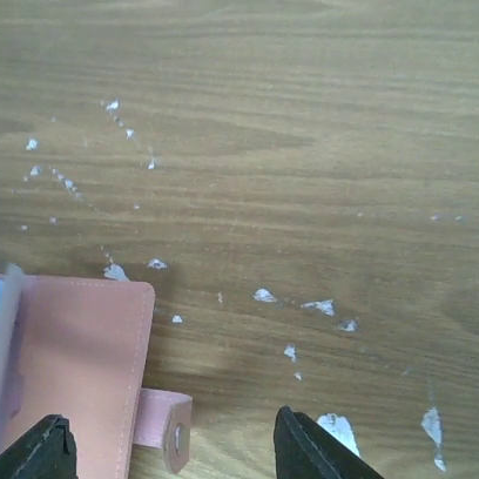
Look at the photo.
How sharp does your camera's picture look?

Somewhat soft and low-resolution

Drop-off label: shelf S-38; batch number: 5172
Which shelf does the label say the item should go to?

Shelf S-38

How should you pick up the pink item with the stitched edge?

Grip it gently by the small tab sticking out from its side, so the soft-looking material isn't creased.

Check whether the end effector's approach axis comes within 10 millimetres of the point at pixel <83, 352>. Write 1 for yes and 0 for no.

0

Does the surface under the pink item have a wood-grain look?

Yes, it has a brown wood-grain look.

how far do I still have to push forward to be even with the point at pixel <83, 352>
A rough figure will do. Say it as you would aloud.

Fifty-three millimetres.

